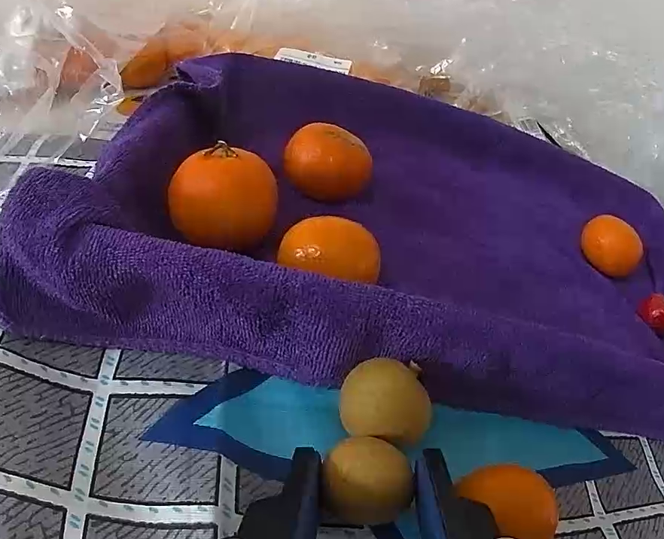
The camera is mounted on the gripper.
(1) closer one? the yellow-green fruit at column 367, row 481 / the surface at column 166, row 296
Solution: The yellow-green fruit at column 367, row 481
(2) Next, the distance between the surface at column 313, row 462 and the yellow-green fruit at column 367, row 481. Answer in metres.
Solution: Around 0.014 metres
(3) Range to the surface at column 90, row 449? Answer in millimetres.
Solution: Around 110 millimetres
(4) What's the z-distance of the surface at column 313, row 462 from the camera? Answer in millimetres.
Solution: Around 105 millimetres
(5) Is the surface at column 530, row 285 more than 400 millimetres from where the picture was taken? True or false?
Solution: False
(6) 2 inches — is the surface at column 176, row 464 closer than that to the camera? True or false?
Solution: False
